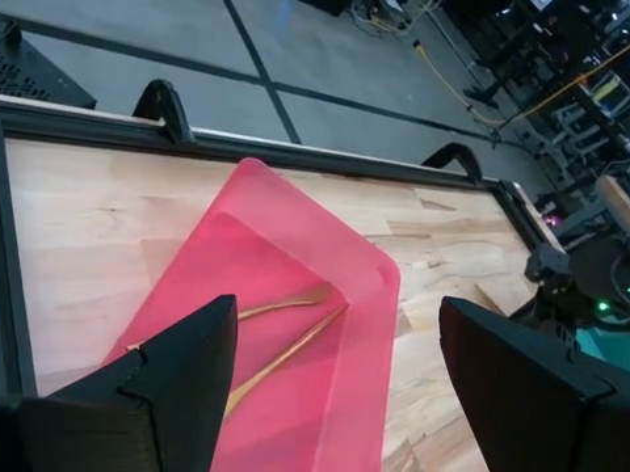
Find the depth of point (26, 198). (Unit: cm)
~29.0 cm
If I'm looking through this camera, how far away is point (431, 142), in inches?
~111.0 in
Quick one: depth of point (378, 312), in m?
~0.386 m
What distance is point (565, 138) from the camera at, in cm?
~361.1 cm
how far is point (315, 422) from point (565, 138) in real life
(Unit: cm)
~400.0 cm
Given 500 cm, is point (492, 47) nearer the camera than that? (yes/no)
Yes
